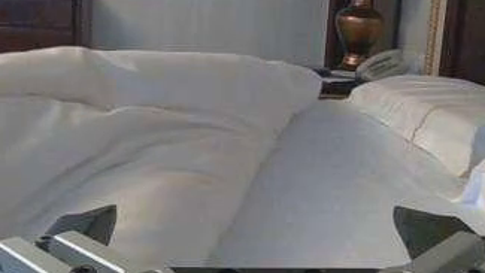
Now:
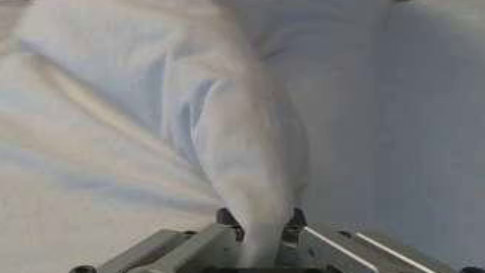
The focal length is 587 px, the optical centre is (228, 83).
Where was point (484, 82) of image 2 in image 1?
[371, 191]
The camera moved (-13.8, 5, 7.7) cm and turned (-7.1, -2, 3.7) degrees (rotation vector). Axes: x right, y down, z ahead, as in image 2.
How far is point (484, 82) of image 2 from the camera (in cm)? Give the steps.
In image 1: (371, 191)
Lens distortion: small
Corrected for the turn = (371, 191) rotated by (7.1, 2, -3.7) degrees = (395, 108)
Parallax in x = 395 − 484 = -89 px
Pixels from centre = 395 − 228 = 167 px
Depth = (focal length × move right − pixels from centre × move ahead) ÷ parallax = (587 × (-13.8) − 167 × 7.7) ÷ (-89) = (-8100.6 − 1285.9) ÷ (-89) = -9386.5 ÷ (-89) = 105.5 cm
